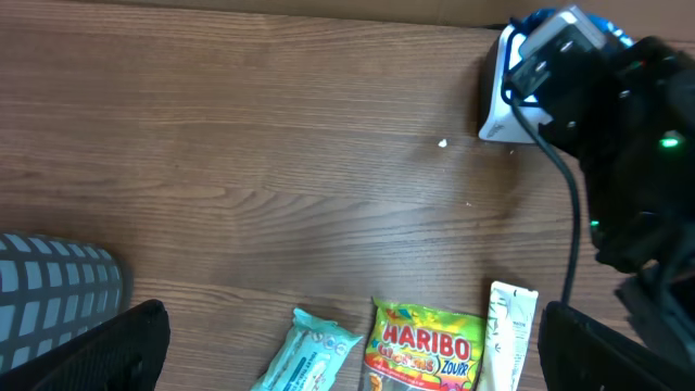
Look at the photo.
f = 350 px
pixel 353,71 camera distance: 48.3 centimetres
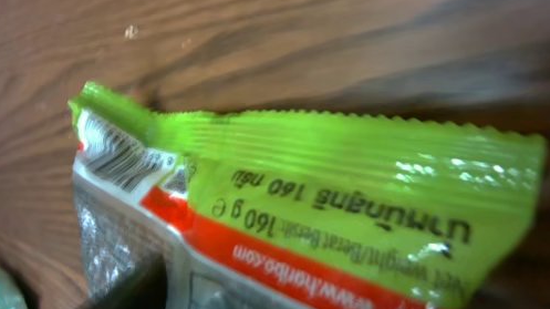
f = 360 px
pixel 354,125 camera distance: 9.0 centimetres
